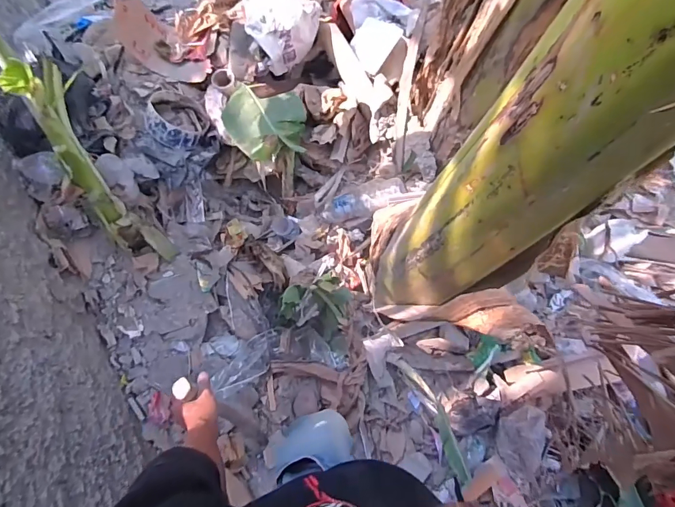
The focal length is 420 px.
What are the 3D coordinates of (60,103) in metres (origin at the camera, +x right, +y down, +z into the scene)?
(-0.599, -0.323, 0.898)

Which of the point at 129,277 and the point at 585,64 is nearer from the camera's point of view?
the point at 585,64

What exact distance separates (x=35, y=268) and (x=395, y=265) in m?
0.938

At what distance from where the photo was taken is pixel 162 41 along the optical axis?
134.2cm

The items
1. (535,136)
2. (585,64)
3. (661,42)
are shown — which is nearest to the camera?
(661,42)

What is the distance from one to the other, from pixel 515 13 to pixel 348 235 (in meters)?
0.750

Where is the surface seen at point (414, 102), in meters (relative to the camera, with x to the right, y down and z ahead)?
(0.263, -0.513, 1.409)

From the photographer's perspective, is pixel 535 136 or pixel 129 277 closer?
pixel 535 136

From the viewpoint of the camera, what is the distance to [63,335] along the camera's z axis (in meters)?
1.104

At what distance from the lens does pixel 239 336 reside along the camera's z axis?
55.16 inches

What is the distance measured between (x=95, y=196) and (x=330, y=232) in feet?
2.354

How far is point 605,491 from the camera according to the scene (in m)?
1.277

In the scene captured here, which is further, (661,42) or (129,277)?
(129,277)

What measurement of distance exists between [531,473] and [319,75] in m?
1.521

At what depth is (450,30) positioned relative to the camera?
1.185m

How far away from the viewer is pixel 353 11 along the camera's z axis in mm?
1433

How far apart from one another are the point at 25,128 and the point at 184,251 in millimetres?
546

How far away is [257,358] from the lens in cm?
139.5

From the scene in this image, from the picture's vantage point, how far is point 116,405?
3.959ft

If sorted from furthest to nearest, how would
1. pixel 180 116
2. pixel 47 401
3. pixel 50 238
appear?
pixel 180 116
pixel 50 238
pixel 47 401

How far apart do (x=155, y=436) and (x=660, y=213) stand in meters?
2.060

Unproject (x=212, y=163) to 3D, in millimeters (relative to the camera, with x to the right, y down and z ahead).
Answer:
(-403, -289, 1342)

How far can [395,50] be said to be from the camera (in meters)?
1.351
